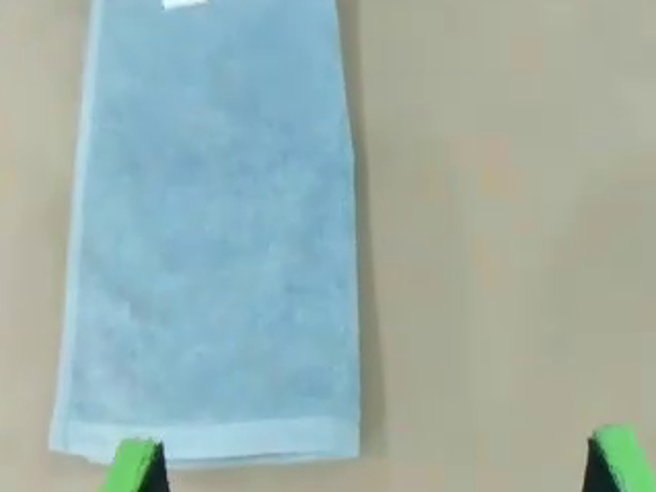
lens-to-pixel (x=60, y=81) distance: 49.1 cm
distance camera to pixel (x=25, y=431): 41.2 cm
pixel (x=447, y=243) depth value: 43.4 cm
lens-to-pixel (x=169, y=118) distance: 47.3 cm
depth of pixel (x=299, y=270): 43.2 cm
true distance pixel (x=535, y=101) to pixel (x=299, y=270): 18.7 cm
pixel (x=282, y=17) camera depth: 48.9 cm
